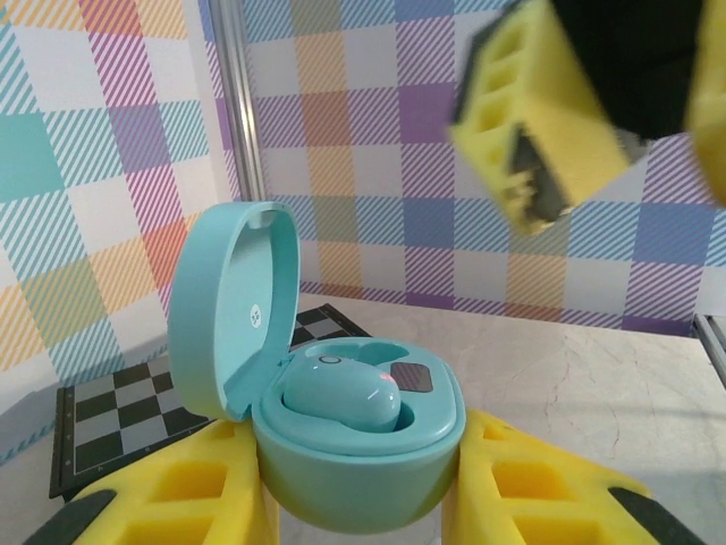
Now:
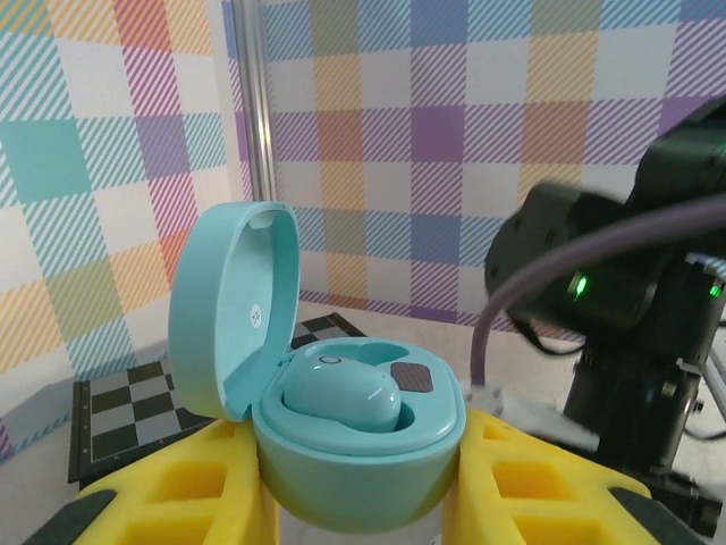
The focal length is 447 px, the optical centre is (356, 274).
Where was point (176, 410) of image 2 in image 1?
[163, 415]
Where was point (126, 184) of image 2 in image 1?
[102, 180]
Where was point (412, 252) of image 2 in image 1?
[405, 237]
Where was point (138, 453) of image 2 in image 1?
[125, 461]
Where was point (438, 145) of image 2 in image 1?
[428, 125]
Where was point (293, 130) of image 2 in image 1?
[277, 114]
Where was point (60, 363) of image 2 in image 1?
[43, 370]
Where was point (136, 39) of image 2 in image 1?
[103, 24]
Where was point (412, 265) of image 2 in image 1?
[406, 250]
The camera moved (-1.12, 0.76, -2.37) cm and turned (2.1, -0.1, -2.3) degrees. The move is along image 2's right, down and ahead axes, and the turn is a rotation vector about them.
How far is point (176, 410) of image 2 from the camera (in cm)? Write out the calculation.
Match in image 1: (163, 415)
Lens distortion: small
Without the rotation = (163, 415) rotated by (-2.1, 0.1, 2.3) degrees = (156, 425)
Disparity in x = 156 − 176 = -20 px
Pixels from centre = 156 − 356 = -200 px
Depth = (focal length × move right − pixels from centre × move ahead) / disparity = (447 × (-1.12) − (-200) × (-2.37)) / (-20) = (-500.64 − 474) / (-20) = -974.64 / (-20) = 48.7 cm
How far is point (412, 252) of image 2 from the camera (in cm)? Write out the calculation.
Match in image 1: (405, 237)
Lens distortion: small
Without the rotation = (405, 237) rotated by (-2.1, 0.1, 2.3) degrees = (407, 255)
Disparity in x = 407 − 412 = -5 px, too small to triangulate
Estimated depth ≈ 81.1 cm
